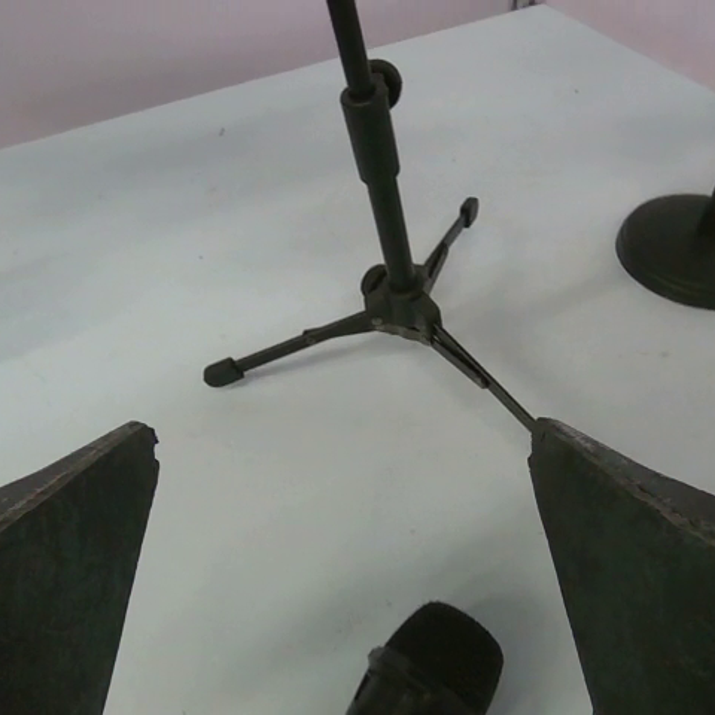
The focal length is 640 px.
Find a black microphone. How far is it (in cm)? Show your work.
Location: (432, 677)
Edge pixels: (370, 658), (502, 658)
Span in pixels = 502 − 370 = 132 px
True span ≈ 5.2 cm
Depth = focal length × true span / span in pixels = 640 × 5.2 / 132 = 25.2 cm
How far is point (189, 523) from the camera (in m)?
0.330
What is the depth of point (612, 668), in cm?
10.5
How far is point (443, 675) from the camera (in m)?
0.233
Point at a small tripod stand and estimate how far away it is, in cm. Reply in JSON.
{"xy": [367, 103], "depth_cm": 23.9}
